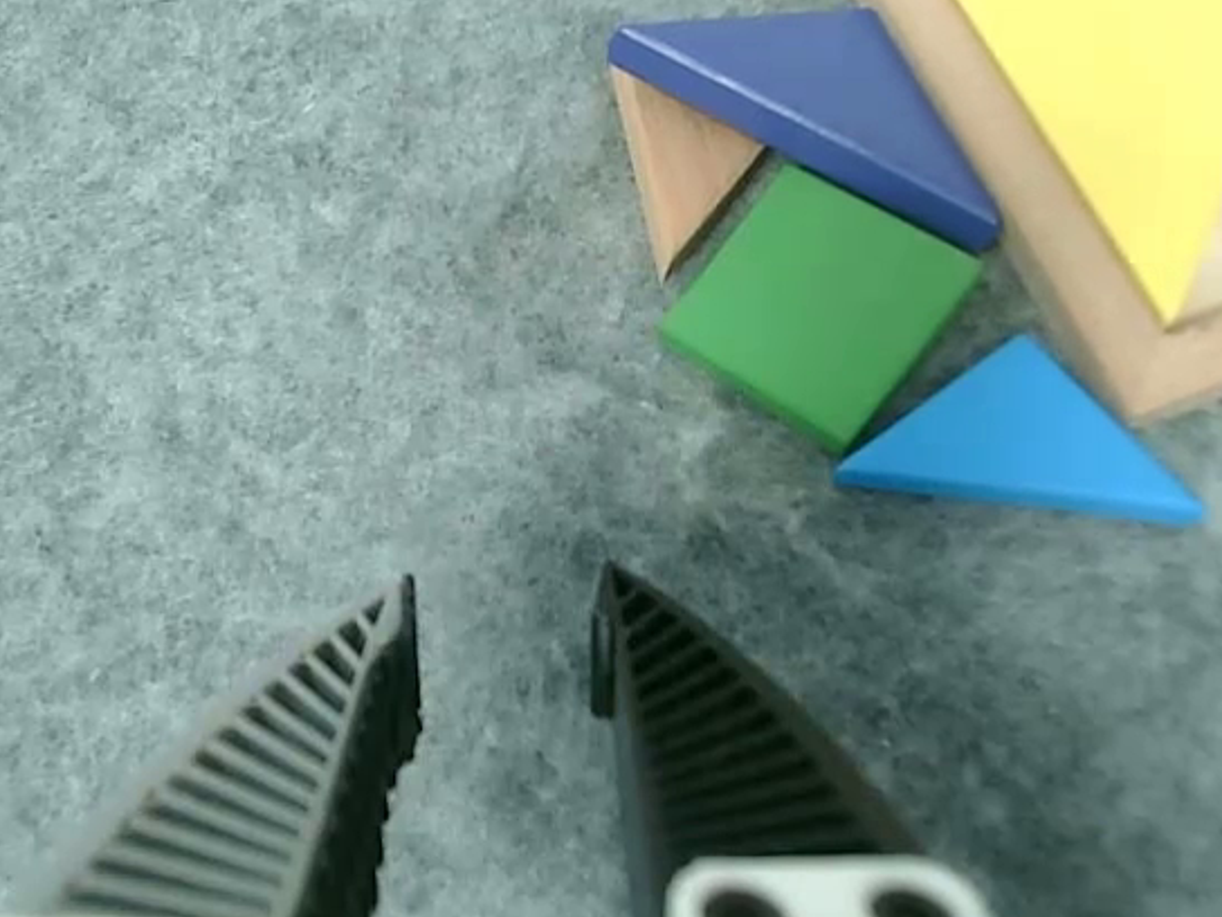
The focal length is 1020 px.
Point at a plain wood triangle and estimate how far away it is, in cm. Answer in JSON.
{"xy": [688, 160], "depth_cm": 16.3}
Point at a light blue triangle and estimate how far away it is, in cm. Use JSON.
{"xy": [1025, 441], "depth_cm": 13.5}
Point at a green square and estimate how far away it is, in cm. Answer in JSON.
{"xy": [823, 306], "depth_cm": 14.8}
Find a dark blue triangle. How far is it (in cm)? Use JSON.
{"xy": [823, 93], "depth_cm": 15.6}
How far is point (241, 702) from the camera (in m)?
0.101
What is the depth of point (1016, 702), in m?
0.134
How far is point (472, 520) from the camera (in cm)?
16.1
